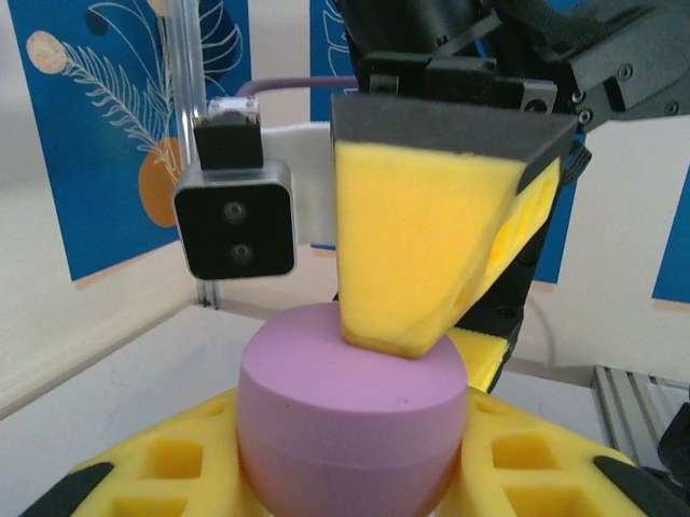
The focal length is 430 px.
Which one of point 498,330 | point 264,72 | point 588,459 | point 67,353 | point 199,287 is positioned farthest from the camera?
point 199,287

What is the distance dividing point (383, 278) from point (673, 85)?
18.9 centimetres

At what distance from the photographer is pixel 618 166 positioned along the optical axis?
1.844 ft

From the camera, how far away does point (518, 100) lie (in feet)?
0.410

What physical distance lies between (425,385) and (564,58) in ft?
0.549

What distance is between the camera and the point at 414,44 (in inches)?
6.88

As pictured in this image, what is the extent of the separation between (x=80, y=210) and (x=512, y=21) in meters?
0.626

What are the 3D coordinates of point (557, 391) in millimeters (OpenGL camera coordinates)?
(298, -188, -590)

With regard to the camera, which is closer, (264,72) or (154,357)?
(154,357)

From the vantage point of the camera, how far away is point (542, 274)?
0.642 metres

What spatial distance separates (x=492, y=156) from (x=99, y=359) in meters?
0.753

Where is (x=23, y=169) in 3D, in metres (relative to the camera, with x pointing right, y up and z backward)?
(-0.407, 0.112, -0.530)

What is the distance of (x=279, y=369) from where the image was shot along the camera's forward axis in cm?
6.5

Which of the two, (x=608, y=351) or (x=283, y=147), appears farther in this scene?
(x=608, y=351)

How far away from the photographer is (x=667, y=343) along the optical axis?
60.7cm

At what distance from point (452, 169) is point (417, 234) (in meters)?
0.012

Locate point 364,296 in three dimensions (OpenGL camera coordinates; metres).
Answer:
(0.003, -0.007, -0.072)

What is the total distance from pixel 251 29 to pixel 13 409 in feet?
2.160

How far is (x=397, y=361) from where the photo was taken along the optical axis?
70mm

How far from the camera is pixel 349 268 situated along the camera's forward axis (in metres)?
0.073

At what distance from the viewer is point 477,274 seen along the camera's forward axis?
0.071 metres

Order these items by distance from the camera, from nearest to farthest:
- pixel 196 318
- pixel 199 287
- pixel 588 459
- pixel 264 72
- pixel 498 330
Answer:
1. pixel 588 459
2. pixel 498 330
3. pixel 264 72
4. pixel 196 318
5. pixel 199 287

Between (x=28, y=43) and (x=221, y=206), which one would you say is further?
(x=28, y=43)
